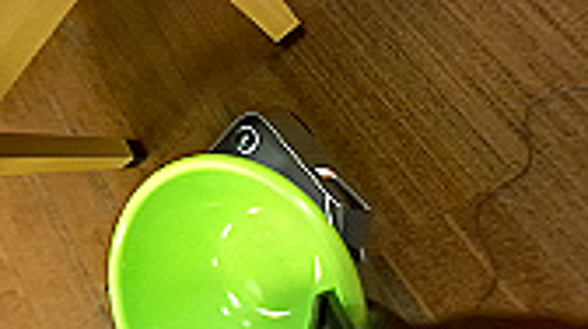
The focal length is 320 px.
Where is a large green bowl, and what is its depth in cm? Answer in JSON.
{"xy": [232, 250], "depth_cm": 18.0}
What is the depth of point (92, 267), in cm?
126.5
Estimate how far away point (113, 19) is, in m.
1.155
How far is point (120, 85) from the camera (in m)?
1.150
